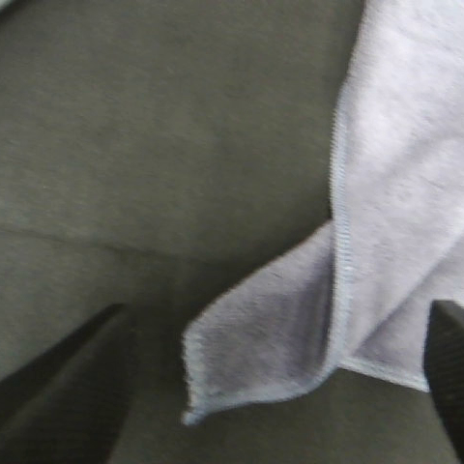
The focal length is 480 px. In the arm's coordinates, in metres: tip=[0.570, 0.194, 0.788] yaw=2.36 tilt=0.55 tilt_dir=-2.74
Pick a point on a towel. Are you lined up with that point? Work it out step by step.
Towel: at (462, 163)
Going straight down, the gripper lands at: (242, 317)
Error right in the image: about 0.091 m
Error up in the image: about 0.064 m
Image right, in the arm's axes = (cos(yaw), sin(yaw)) = (cos(2.36), sin(2.36)) = (-0.710, 0.704)
Image up, in the arm's axes = (-sin(yaw), cos(yaw)) = (-0.704, -0.710)
Move = error right * image right + error up * image up = 0.091 * (-0.710, 0.704) + 0.064 * (-0.704, -0.710) = (-0.110, 0.019) m
Goal = tip + move = (0.570, 0.194) + (-0.110, 0.019) = (0.460, 0.213) m
Distance to move = sqrt((-0.110)^2 + 0.019^2) = 0.112 m
Lined up (within 0.02 m)? 0.112 >= 0.02, so no
